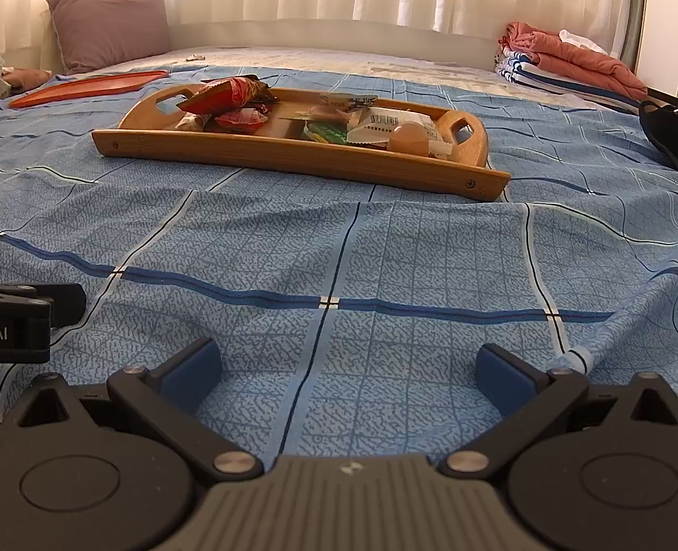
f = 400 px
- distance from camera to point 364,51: 1.546 m
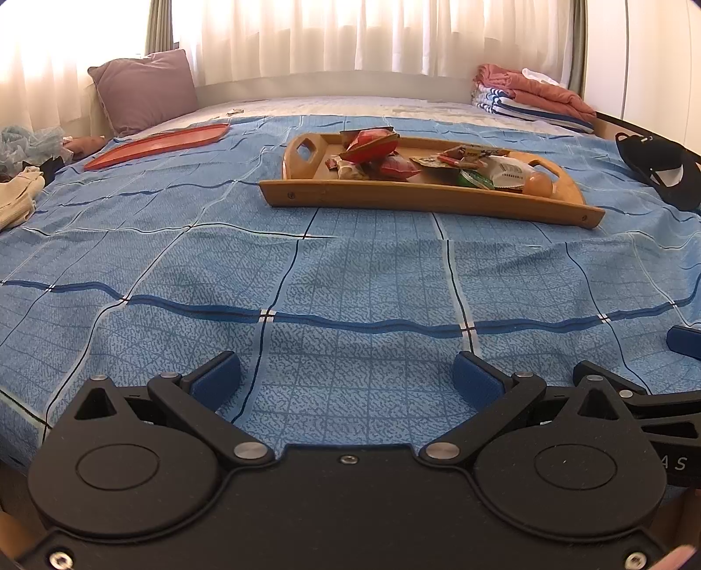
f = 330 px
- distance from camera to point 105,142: 0.845 m
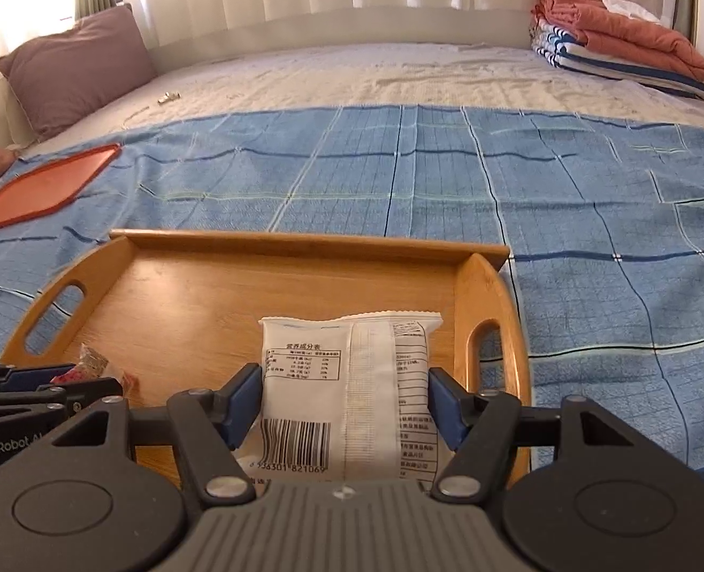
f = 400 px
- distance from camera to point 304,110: 0.665 m
